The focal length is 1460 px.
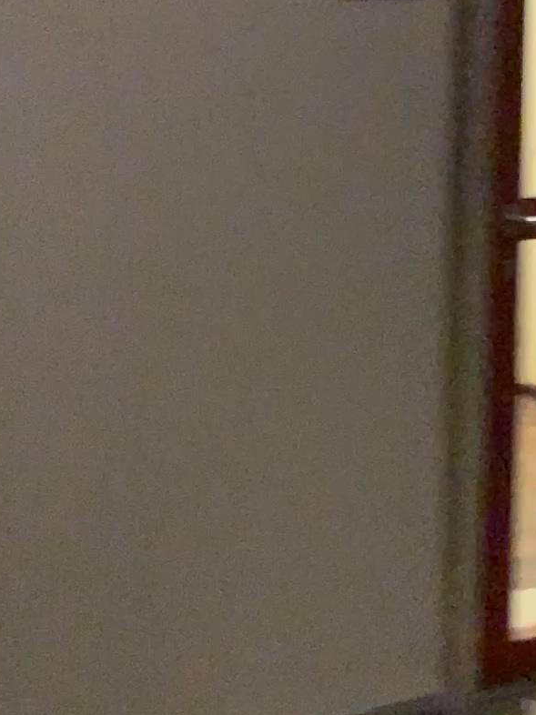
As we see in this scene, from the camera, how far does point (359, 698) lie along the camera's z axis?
2991mm

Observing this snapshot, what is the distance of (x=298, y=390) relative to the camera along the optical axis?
2787 mm

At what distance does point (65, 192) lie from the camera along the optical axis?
251cm

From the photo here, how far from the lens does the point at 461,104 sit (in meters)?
2.78

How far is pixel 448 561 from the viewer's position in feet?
9.84

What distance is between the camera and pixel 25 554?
8.56 ft

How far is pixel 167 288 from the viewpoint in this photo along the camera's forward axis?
2.63 meters

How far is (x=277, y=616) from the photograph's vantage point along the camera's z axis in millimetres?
2867

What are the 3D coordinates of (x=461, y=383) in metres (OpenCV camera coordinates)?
(0.39, 0.05, 2.91)

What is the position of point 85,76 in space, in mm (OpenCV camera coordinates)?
(-304, -472, 2479)

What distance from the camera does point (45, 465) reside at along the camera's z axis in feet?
8.52
